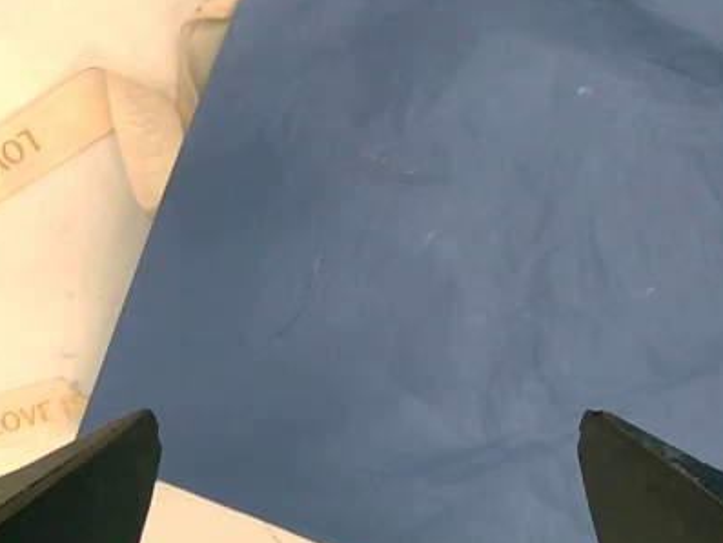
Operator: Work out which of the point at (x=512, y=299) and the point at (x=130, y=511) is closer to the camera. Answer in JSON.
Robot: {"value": "point at (x=130, y=511)"}
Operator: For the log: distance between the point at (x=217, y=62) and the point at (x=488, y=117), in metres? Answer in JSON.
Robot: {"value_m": 0.106}
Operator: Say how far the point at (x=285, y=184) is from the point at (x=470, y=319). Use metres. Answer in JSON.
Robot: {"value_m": 0.094}
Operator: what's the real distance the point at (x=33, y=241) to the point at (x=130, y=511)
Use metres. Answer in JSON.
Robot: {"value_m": 0.216}
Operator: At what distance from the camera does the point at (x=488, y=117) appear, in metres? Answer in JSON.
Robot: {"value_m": 0.281}
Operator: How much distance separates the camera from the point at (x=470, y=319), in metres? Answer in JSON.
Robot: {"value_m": 0.299}
